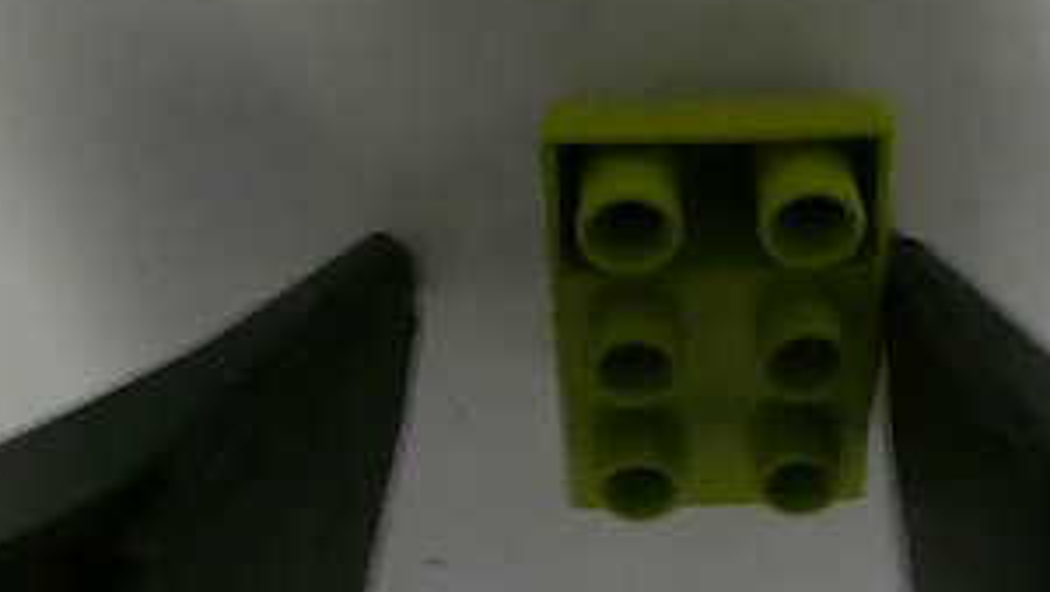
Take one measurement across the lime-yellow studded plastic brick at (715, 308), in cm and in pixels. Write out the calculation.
Actual size ≈ 3.1 cm
Endpoints: (554, 313), (876, 305)
Size in pixels = √((876 - 554)² + (313 - 305)²) = 322 px
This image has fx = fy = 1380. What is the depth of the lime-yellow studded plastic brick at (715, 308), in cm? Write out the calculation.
Distance = focal length · actual size / size in pixels = 1380 · 3.1 / 322 = 13.3 cm
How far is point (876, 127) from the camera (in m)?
0.125
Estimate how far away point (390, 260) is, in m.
0.138
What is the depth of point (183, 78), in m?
0.136
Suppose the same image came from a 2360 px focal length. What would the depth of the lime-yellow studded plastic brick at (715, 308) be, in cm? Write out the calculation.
Distance = focal length · actual size / size in pixels = 2360 · 3.1 / 322 = 22.7 cm
